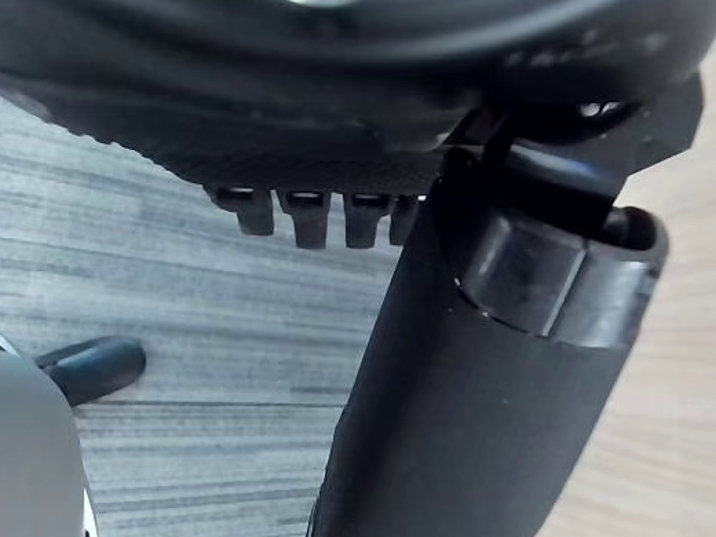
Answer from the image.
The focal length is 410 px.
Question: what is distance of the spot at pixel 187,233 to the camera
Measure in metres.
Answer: 0.603

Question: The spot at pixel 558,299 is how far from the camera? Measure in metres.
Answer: 0.040

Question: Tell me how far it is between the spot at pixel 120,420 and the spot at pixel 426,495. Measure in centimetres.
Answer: 59.0

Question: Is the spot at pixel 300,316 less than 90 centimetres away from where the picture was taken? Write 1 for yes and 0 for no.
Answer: 1

